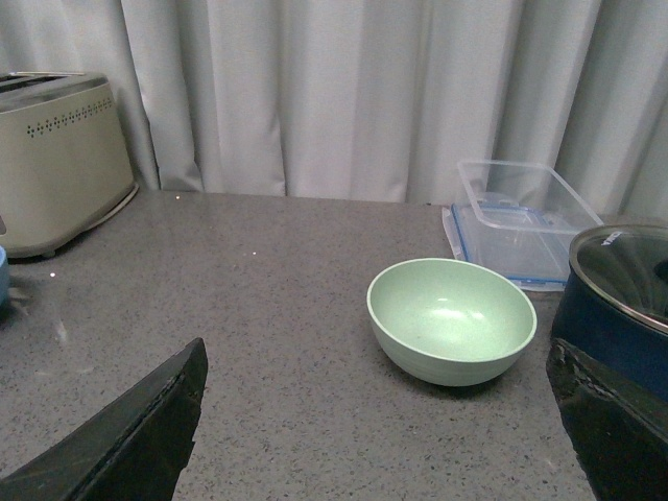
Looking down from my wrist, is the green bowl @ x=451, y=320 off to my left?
Nope
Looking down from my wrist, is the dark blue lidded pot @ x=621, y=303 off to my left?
Nope
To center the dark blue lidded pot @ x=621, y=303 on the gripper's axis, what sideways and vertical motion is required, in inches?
Right 7.6 inches, then down 4.1 inches
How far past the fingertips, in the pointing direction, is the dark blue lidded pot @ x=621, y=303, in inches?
Approx. 6.2 inches
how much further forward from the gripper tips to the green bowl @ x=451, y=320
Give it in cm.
Approx. 23.7 centimeters
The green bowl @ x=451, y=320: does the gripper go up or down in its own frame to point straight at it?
Down
